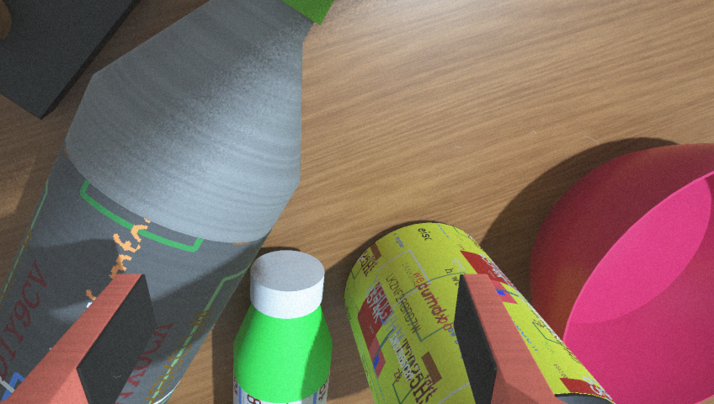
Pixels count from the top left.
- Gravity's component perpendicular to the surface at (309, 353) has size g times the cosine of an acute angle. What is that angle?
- 34°
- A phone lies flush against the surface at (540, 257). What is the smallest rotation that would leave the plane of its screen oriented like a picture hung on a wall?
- 23°
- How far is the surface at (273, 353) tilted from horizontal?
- 27°
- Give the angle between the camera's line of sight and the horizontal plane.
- 61°
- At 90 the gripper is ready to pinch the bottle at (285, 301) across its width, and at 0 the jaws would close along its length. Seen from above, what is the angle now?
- 84°
